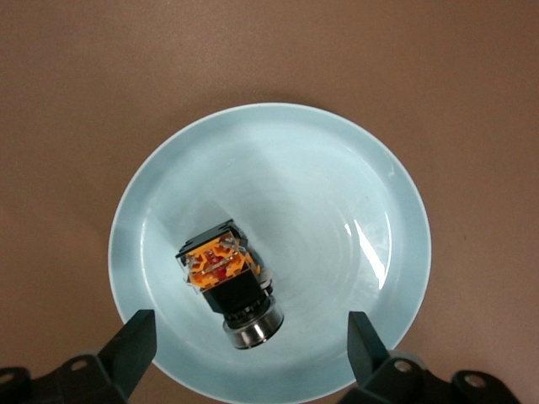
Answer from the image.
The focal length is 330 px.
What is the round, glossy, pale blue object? It is a plate.
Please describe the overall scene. A round, pale blue plate rests on a plain brown surface, and a small electrical component with black, orange and metallic parts lies on it. Two dark gripper fingers extend into view from the lower corners of the image.
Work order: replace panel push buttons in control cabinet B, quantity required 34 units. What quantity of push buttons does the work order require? The work order requires 34 units.
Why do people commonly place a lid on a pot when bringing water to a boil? A lid retains heat and steam, which helps the water boil sooner.
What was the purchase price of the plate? The purchase price of the plate cannot be determined from the photo.
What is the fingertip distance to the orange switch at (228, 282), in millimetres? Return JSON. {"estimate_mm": 28}
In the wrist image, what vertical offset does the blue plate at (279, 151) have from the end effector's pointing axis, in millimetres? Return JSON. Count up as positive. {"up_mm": 91}
